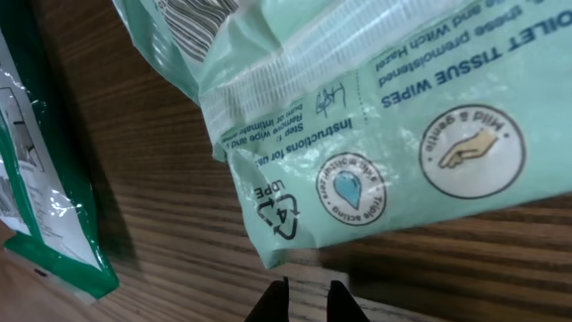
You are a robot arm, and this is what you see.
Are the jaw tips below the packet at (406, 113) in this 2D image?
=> yes
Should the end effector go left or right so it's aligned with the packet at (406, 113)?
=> right
